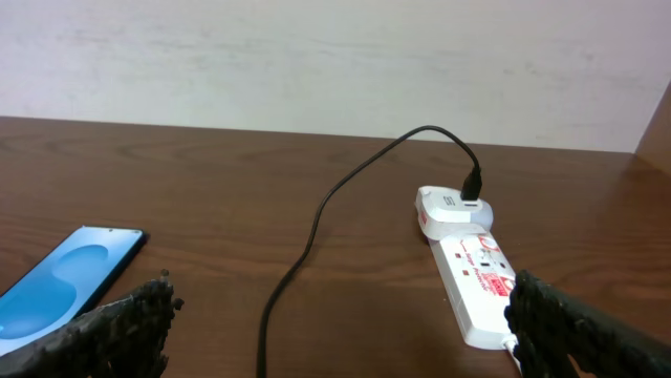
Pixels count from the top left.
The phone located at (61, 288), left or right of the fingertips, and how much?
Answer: Left: 0.229 metres
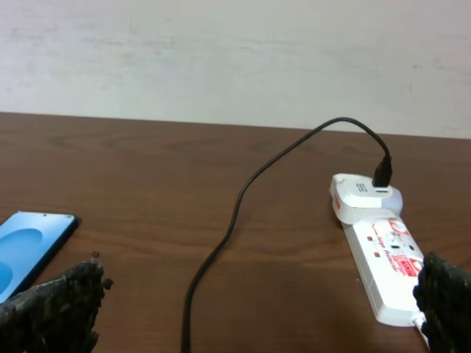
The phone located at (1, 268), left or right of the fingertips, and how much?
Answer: Left: 0.228 metres
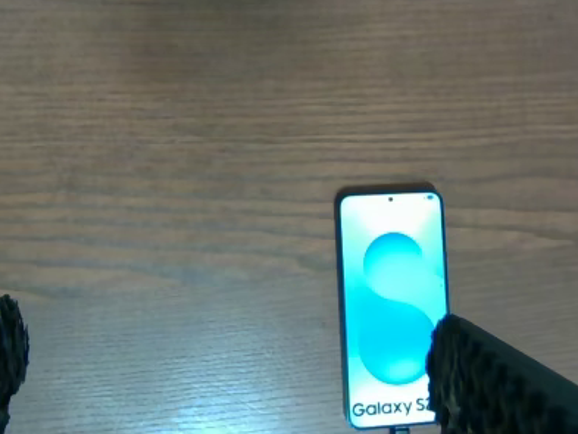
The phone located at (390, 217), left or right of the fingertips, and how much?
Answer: Right: 0.111 metres
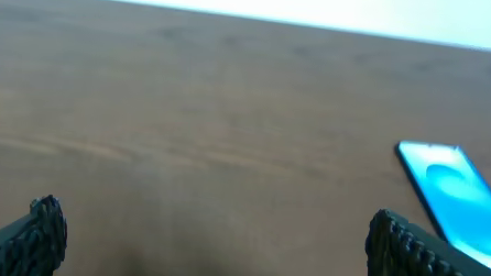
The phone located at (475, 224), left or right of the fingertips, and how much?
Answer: Right: 0.221 metres
